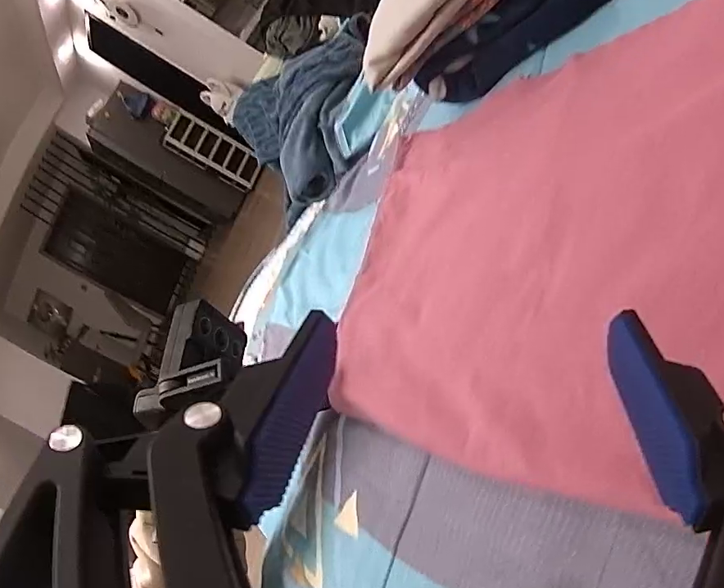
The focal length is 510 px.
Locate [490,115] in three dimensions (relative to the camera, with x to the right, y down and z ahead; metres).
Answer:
(0.105, -0.146, 0.389)

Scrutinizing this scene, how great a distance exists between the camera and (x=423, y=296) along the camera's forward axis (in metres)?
0.373

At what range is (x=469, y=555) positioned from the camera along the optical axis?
0.248 meters

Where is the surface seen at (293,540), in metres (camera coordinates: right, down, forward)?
(-0.071, 0.225, 0.418)

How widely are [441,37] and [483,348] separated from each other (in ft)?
0.868

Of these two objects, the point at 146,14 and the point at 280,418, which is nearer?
the point at 280,418

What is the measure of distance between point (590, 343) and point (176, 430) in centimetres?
20.1

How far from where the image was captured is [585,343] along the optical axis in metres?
0.230

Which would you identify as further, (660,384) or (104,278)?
(104,278)

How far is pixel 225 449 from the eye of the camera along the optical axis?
0.086m

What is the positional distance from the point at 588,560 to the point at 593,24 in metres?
0.362

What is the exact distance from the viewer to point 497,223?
12.82 inches

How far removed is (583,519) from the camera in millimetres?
199

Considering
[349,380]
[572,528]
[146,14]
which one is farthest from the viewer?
[146,14]

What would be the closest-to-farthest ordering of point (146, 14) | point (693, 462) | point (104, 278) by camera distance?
point (693, 462) → point (146, 14) → point (104, 278)

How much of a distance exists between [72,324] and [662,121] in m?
6.026

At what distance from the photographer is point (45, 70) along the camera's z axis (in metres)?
3.723

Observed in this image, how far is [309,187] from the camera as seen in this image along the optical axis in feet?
3.634

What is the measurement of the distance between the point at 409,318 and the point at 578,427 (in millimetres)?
179

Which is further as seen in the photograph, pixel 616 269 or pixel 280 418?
pixel 616 269

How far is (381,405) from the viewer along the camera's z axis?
0.357 m

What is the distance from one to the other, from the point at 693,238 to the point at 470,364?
0.490 ft

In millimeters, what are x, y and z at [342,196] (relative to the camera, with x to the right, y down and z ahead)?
(-40, -191, 998)
